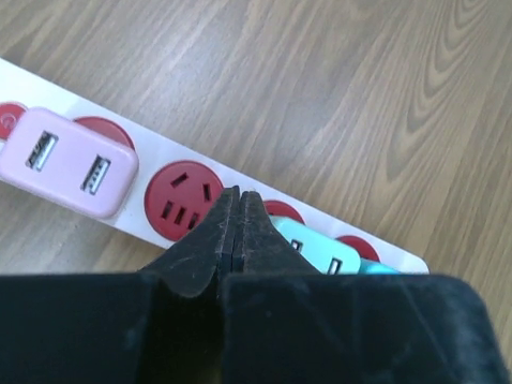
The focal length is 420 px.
For a person standing opposite the camera and facing it, which side of the bare red outlet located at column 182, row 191 is the pink plug on from their point of view, left or right?
=> Right.
If the bare red outlet and the pink plug were packed in a box in reverse order from how the photo shows them, which side would the pink plug be on, left or right?
=> Right.
